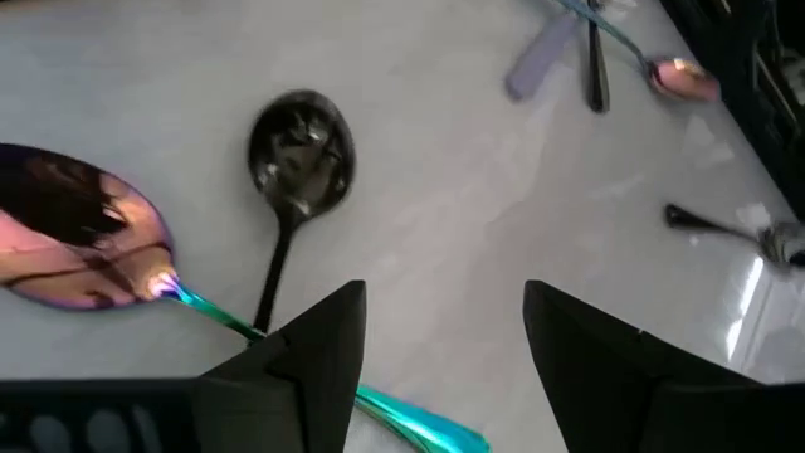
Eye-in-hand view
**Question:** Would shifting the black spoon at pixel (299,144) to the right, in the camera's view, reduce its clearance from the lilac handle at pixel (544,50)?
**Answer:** yes

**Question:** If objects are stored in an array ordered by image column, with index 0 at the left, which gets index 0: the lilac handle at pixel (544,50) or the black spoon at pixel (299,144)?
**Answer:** the black spoon

